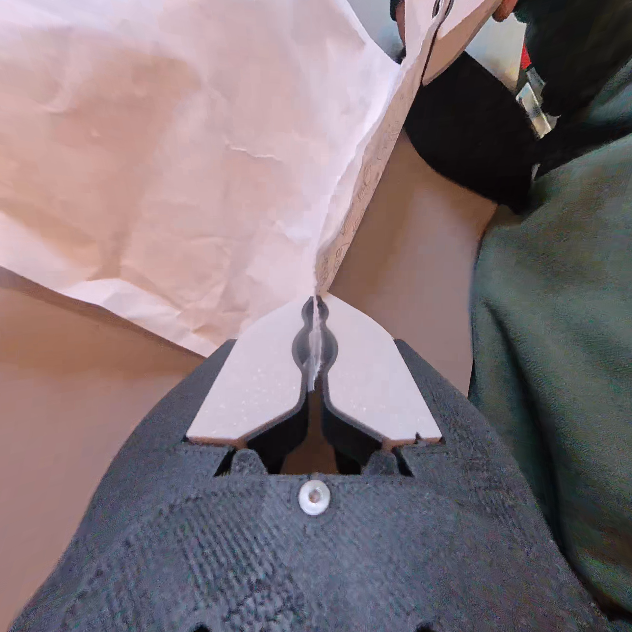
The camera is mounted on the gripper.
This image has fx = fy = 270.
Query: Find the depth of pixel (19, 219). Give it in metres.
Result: 0.101
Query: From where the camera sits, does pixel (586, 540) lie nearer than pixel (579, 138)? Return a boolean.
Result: true
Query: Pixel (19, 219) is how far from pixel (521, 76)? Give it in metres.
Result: 0.827
